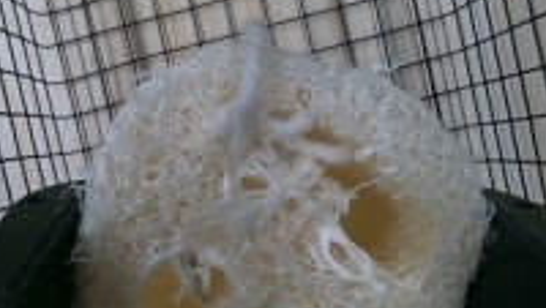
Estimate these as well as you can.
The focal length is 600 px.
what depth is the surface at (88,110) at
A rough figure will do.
217 mm
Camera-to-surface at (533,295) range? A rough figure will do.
76 mm
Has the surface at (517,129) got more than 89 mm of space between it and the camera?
yes
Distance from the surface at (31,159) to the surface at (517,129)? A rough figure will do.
178 mm
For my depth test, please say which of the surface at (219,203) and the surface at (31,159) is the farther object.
the surface at (31,159)
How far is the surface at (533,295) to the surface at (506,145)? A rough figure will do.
156 mm
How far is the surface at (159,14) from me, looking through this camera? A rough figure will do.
216 mm
